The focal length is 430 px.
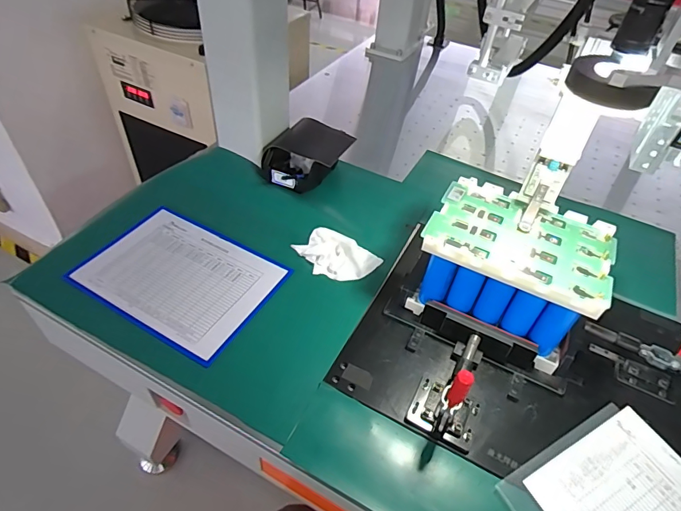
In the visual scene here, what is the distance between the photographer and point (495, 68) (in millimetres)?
476

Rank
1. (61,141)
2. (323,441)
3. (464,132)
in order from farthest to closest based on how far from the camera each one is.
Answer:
1. (61,141)
2. (464,132)
3. (323,441)

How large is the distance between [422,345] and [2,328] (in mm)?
1550

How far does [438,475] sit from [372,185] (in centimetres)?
59.4

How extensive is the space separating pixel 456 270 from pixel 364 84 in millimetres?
1107

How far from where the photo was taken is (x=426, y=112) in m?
1.184

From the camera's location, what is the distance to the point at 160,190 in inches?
34.25

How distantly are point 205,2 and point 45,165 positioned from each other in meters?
0.917

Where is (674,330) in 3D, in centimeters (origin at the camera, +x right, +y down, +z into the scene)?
(55.1, 12.3, 71.7)

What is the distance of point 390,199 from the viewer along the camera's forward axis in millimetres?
921

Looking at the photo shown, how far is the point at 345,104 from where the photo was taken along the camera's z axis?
5.022ft

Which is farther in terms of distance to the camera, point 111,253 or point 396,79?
point 396,79

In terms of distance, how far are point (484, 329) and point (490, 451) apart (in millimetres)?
161

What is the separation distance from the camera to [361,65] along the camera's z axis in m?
1.481

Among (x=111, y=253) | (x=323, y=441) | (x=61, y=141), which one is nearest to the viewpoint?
(x=323, y=441)

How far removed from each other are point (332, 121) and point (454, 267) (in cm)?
100.2

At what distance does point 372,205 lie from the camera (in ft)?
2.984

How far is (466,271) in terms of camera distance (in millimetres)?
619

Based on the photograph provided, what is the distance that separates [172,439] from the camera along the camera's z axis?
1139mm

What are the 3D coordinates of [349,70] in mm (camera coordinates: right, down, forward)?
(32, -627, 1475)

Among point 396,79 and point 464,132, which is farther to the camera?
point 396,79

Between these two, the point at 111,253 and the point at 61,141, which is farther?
the point at 61,141

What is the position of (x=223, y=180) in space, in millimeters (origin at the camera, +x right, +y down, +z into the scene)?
(-242, -155, 896)
